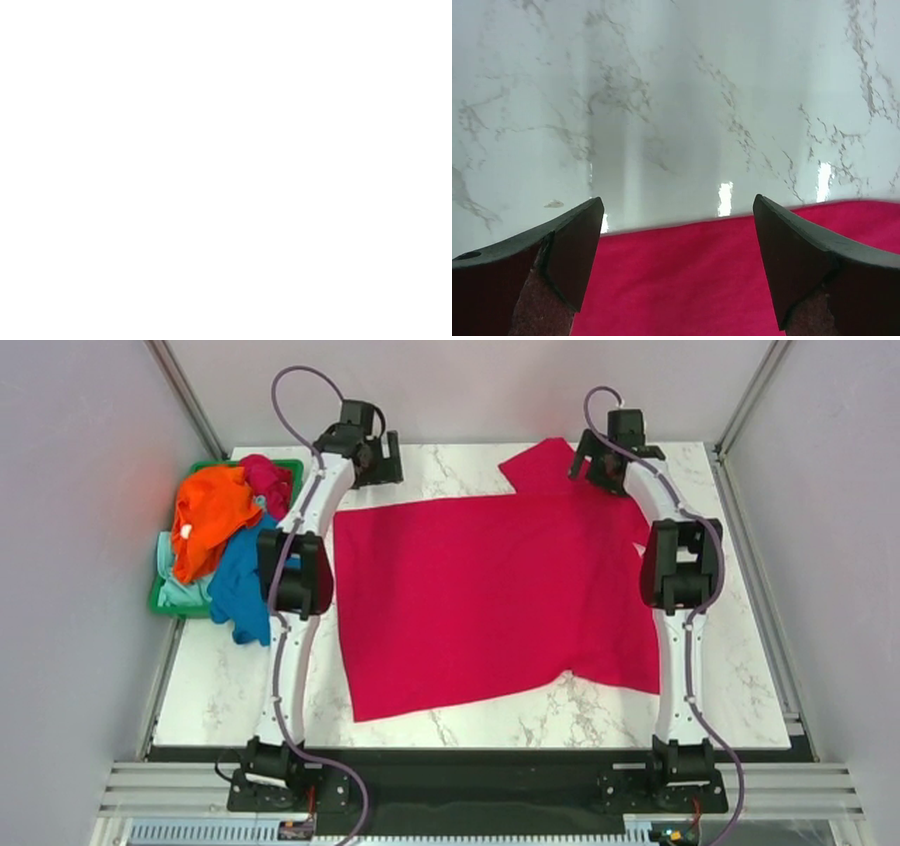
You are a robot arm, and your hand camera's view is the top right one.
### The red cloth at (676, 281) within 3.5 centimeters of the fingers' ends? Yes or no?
No

